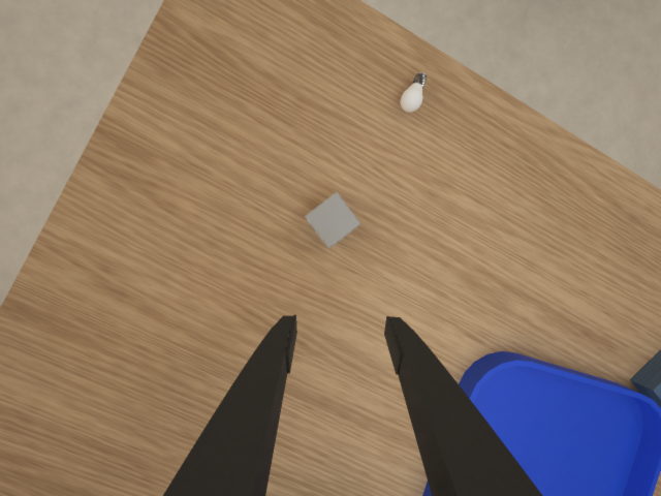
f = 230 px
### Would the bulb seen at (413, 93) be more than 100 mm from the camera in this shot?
Yes.

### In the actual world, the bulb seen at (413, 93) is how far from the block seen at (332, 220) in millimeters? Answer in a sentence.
It comes to 146 mm.

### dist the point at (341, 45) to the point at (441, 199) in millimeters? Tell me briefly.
Around 186 mm.

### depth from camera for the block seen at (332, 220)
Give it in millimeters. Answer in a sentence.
It's roughly 202 mm from the lens.

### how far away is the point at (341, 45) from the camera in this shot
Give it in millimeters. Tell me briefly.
Depth: 233 mm.

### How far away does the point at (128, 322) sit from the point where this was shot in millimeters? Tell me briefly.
Somewhere near 225 mm.

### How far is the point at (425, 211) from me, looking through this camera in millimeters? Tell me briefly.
245 mm from the camera.

